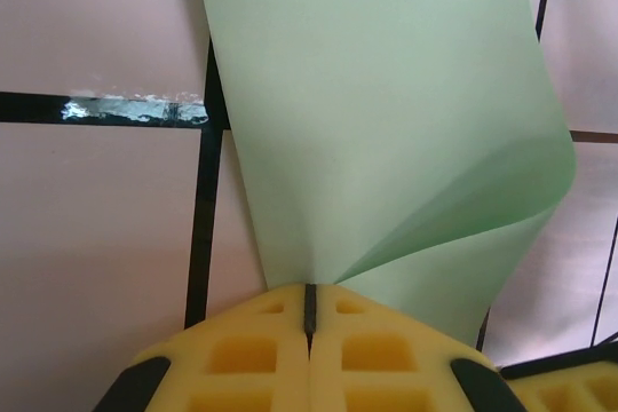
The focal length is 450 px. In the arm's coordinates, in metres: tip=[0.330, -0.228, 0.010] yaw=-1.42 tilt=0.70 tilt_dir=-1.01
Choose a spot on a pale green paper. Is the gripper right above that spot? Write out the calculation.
Pale green paper: at (403, 140)
Spot straight below the gripper: (301, 300)
Offset right in the image: about 0.025 m
Offset up in the image: about 0.033 m
Image right, in the arm's axes = (cos(yaw), sin(yaw)) = (cos(-1.42), sin(-1.42)) = (0.150, -0.989)
Image up, in the arm's axes = (-sin(yaw), cos(yaw)) = (0.989, 0.150)
Move = offset right * image right + offset up * image up = 0.025 * (0.150, -0.989) + 0.033 * (0.989, 0.150) = (0.036, -0.020) m
Target = tip + move = (0.330, -0.228) + (0.036, -0.020) = (0.366, -0.248) m
Distance to move = sqrt(0.036^2 + (-0.020)^2) = 0.041 m
Lined up (within 0.02 m)? 0.041 >= 0.02, so no
